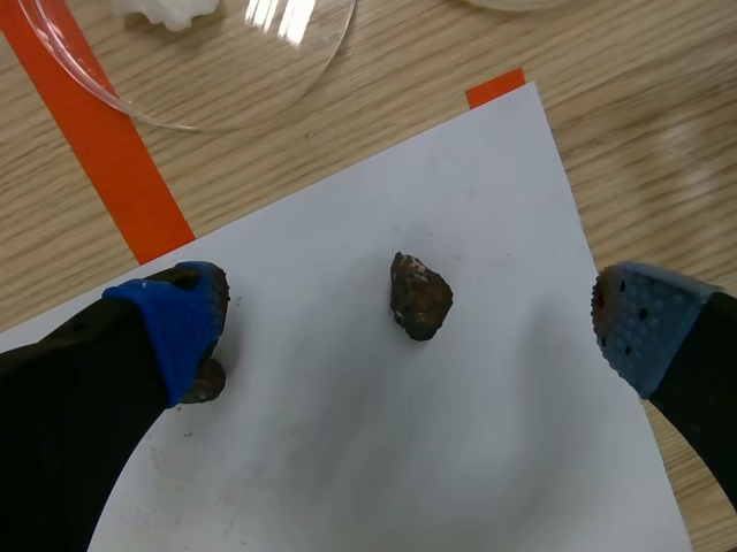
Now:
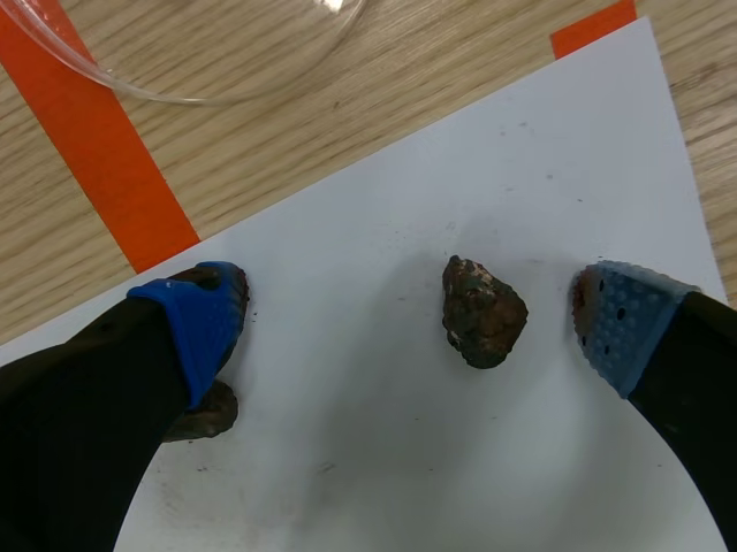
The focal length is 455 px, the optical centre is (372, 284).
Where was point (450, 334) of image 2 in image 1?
[396, 313]
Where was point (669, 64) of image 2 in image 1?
[550, 115]
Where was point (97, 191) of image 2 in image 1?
[111, 197]
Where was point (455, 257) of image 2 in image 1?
[398, 253]
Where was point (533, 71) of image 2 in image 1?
[454, 116]
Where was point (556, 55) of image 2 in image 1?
[470, 106]
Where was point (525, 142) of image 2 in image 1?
[449, 167]
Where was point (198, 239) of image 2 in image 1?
[194, 237]
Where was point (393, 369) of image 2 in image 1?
[350, 345]
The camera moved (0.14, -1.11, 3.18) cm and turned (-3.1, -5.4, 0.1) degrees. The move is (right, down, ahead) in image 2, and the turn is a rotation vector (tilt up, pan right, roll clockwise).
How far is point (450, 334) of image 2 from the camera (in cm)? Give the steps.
In image 1: (396, 313)
Lens distortion: small
With the camera's turn undone = (396, 313) rotated by (3.1, 5.4, -0.1) degrees = (439, 288)
Parallax in y = 288 - 334 = -46 px
Pixels from centre = 288 - 284 = 4 px
Depth = (focal length * move down - pixels from centre * move ahead) / parallax = (455 * (-1.11) - 4 * 3.18) / (-46) = (-505.05 - 12.72) / (-46) = -517.77 / (-46) = 11.3 cm
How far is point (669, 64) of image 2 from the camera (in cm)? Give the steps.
In image 1: (550, 115)
Lens distortion: small
With the camera's turn undone = (550, 115) rotated by (3.1, 5.4, -0.1) degrees = (606, 78)
Parallax in x = 606 - 669 = -63 px
Pixels from centre = 606 - 372 = 234 px
Depth = (focal length * move right - pixels from centre * move ahead) / parallax = (455 * 0.14 - 234 * 3.18) / (-63) = (63.7 - 744.12) / (-63) = -680.42 / (-63) = 10.8 cm
